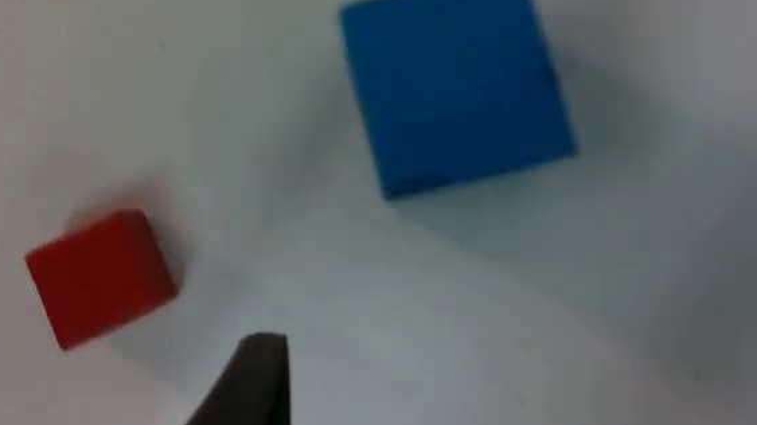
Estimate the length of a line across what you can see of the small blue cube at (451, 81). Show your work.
Actual span ~ 4.9 cm
Edge pixels: (360, 105), (549, 57)
Span in the image = sqrt((549 - 360)**2 + (105 - 57)**2) = 195 px
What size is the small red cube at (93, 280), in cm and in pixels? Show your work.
Actual span ~ 3.6 cm
Edge pixels: (43, 303), (159, 250)
Span in the image = sqrt((159 - 43)**2 + (303 - 250)**2) = 128 px
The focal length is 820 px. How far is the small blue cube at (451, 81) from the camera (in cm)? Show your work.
Distance = focal length * actual span / span in the image = 820 * 4.9 / 195 = 20.6 cm
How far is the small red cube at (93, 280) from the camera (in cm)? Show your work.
Distance = focal length * actual span / span in the image = 820 * 3.6 / 128 = 23.1 cm
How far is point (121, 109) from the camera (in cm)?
25.9
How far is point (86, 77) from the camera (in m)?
0.261
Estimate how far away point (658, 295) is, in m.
0.247
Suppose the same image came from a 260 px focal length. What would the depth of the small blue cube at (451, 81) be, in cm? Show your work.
Distance = focal length * actual span / span in the image = 260 * 4.9 / 195 = 6.5 cm
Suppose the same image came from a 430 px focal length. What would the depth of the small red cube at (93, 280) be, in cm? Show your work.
Distance = focal length * actual span / span in the image = 430 * 3.6 / 128 = 12.1 cm
